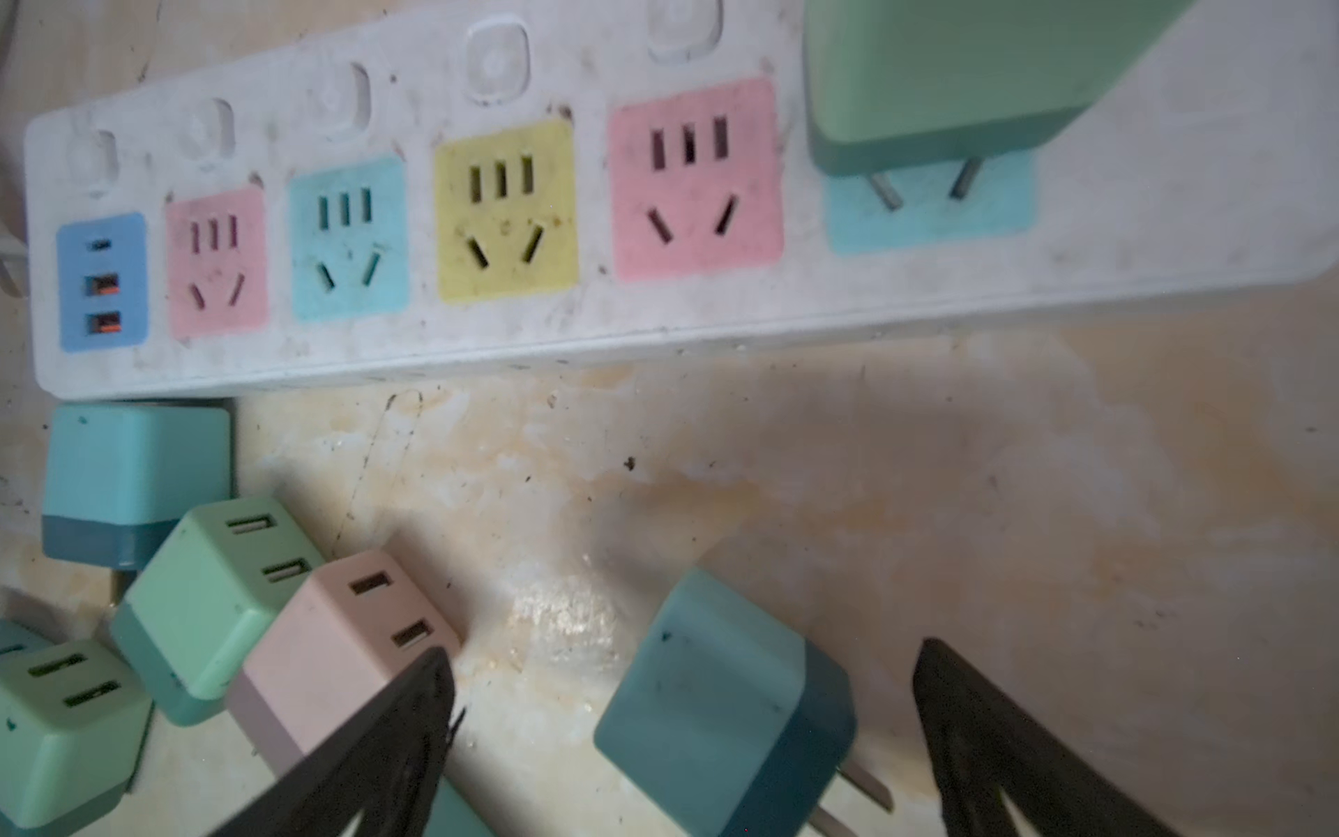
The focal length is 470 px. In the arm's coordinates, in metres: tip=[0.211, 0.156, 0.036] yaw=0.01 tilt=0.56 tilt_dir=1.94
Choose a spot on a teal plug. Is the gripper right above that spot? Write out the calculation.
Teal plug: at (727, 725)
Going straight down, the gripper lands at: (684, 663)
Error right in the picture ≈ 0.010 m
Error up in the picture ≈ -0.011 m
Picture right, in the arm's axes = (cos(yaw), sin(yaw)) = (cos(0.01), sin(0.01)) = (1.000, 0.010)
Picture up, in the arm's axes = (-sin(yaw), cos(yaw)) = (-0.010, 1.000)
Move = error right × picture right + error up × picture up = 0.010 × (1.000, 0.010) + (-0.011) × (-0.010, 1.000) = (0.010, -0.011) m
New position = tip + move = (0.211, 0.156) + (0.010, -0.011) = (0.221, 0.145) m
Length of the move = √(0.010² + (-0.011)²) = 0.015 m
Lined up (within 0.02 m)? 0.015 < 0.02, so yes
